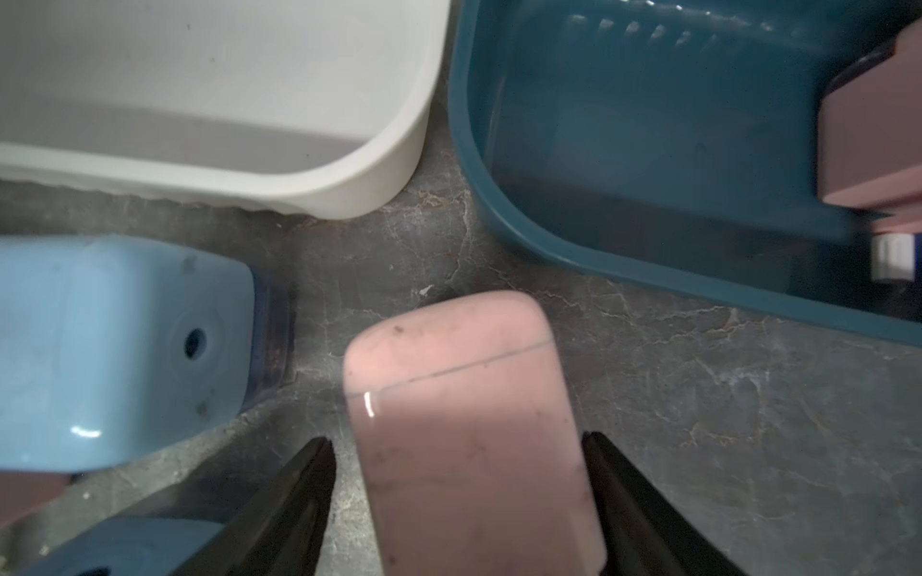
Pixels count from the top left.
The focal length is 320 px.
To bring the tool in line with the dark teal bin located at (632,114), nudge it right.
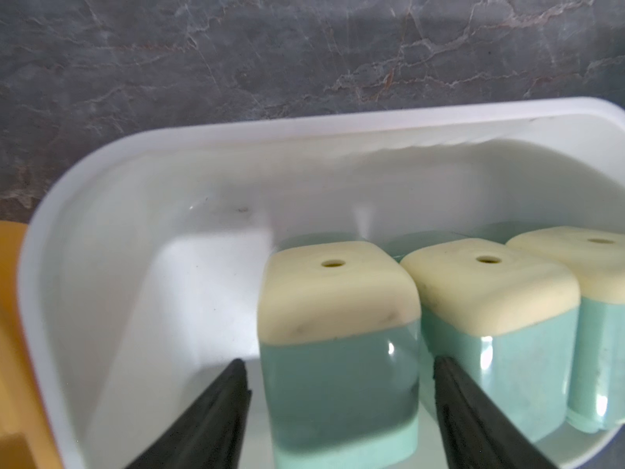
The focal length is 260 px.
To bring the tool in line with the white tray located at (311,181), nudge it left.
